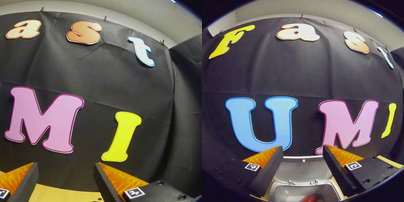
Tell me the distance between the camera and pixel (14, 96). Report lengths in centimeters. A rough figure will do. -> approximately 44 centimeters
Estimate the camera's range to pixel (39, 26). Report lengths in centimeters. A rough figure will do. -> approximately 54 centimeters
depth from camera for pixel (122, 127)
Report lengths in centimeters. A rough figure will do. -> approximately 59 centimeters
Pixel (122, 127) and pixel (14, 96): distance? Report lengths in centimeters. A rough figure will do. -> approximately 56 centimeters
What's the distance from my viewpoint to pixel (82, 184)? Report lengths in centimeters. A rough figure will do. -> approximately 51 centimeters
Of pixel (25, 110) and pixel (71, 74), which lies nearer to the camera? -> pixel (25, 110)
